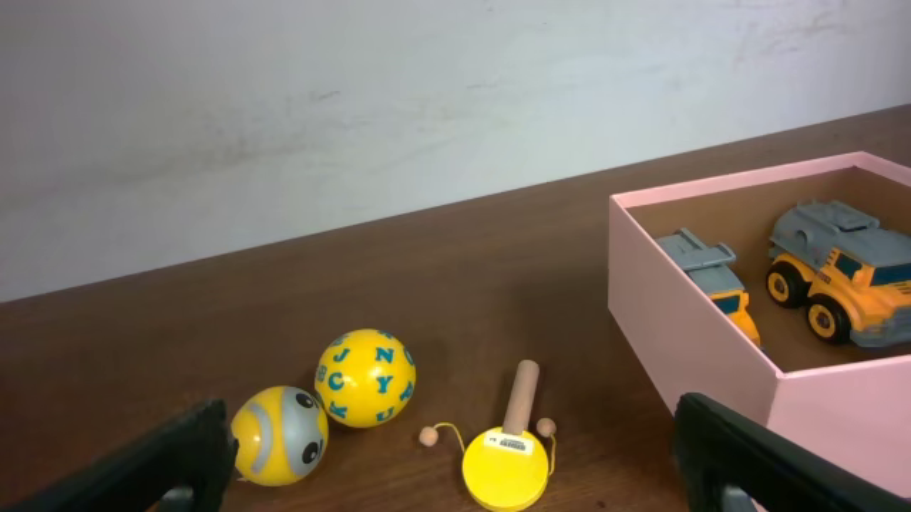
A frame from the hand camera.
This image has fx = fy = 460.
### Along the tool's pointing axis, how far past the tip is the face ball located at (279, 424)? Roughly is fine.
Approx. 12 centimetres.

### Tell me whether the truck located at (840, 272) is left or right of the end effector.
Right.

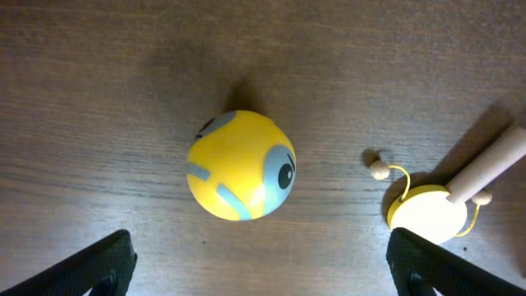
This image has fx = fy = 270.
### Along the tool's pointing axis, how far past the tip is the white cylinder located at (505, 152)? Roughly is fine.
Approx. 7 centimetres.

### Tell me whether the white cylinder located at (505, 152) is left or right of the end effector.
Right.

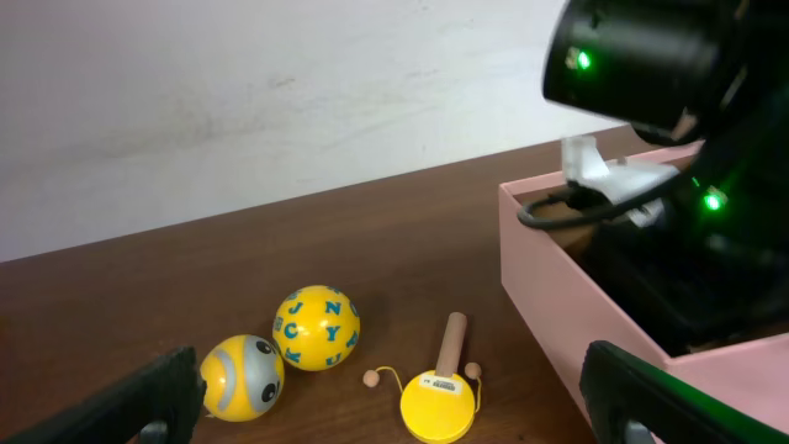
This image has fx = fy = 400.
### Along the tool's pointing axis, how far past the tip is the wooden handle located at (456, 324)? Roughly is fine.
Approx. 18 centimetres.

### Tell me whether the wooden handle located at (456, 324) is left or right of the end effector.
Right.

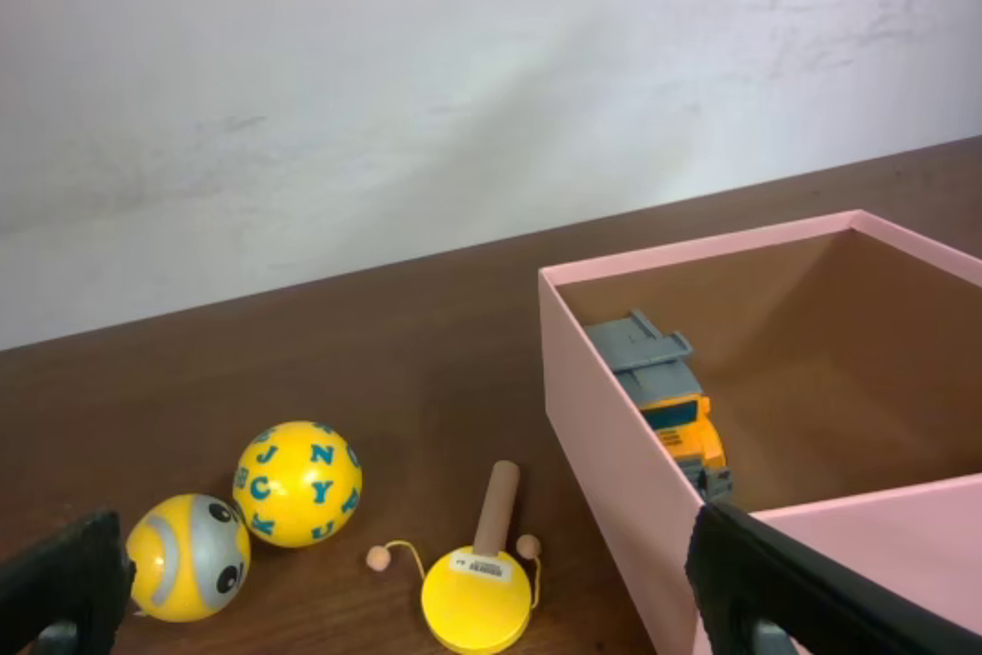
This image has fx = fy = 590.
### Along the tool's pointing axis, how far past the tip is the wooden handle located at (504, 479)? Roughly is fine.
Approx. 18 centimetres.

### Tell me whether the ball located at (297, 473) is left or right of the end effector.
Left.

